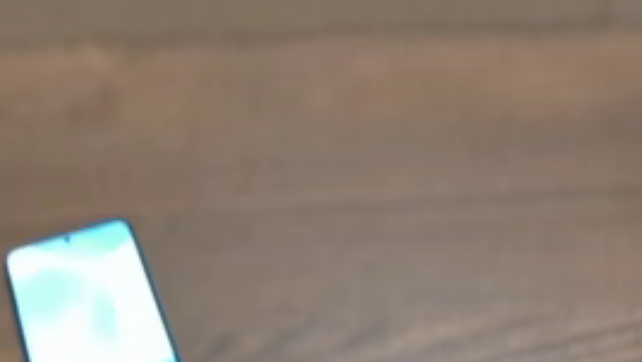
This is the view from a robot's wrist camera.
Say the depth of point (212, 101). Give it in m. ~0.542 meters.
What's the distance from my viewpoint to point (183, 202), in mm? ~480 millimeters.
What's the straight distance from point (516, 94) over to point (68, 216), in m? ~0.316 meters.
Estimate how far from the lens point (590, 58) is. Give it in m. ~0.596 meters.
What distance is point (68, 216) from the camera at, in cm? ~46.6 centimeters.
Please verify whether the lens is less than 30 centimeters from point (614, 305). Nope.
